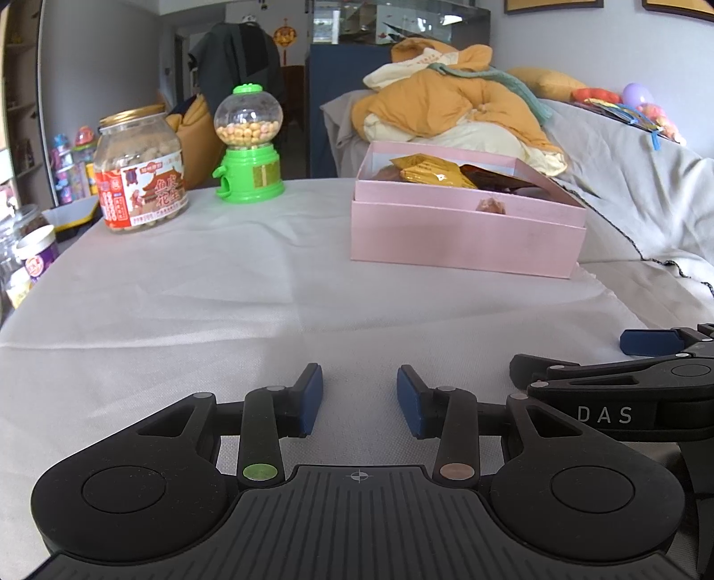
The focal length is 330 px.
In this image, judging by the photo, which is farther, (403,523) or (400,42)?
(400,42)

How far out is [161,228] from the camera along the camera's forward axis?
32.4 centimetres

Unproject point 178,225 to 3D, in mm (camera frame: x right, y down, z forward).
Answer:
(-199, -77, 329)

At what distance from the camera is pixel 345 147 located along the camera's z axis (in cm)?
133.2

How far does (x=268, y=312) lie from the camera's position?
0.695ft

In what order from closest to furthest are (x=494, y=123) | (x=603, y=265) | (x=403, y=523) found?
1. (x=403, y=523)
2. (x=603, y=265)
3. (x=494, y=123)

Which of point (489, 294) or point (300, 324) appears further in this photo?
point (489, 294)

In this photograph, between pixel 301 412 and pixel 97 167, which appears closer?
pixel 301 412

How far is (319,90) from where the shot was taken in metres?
1.378

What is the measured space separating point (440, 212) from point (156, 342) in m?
0.217

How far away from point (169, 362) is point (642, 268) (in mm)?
718

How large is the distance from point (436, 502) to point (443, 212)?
21.7cm

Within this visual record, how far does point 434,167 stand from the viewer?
0.913ft

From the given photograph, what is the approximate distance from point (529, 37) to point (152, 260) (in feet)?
5.907

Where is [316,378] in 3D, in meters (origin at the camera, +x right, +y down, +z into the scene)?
(-0.017, 0.034, 0.131)

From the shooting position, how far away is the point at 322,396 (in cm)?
14.7

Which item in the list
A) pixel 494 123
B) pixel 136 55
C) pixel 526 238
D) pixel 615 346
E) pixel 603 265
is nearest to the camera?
pixel 615 346

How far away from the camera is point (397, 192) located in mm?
236

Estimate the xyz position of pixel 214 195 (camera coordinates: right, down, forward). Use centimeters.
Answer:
(-19.3, -13.4, 41.1)

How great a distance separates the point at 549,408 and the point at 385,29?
1898 millimetres

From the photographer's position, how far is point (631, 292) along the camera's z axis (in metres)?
0.388

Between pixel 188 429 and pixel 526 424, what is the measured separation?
0.086m

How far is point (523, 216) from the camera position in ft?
0.767
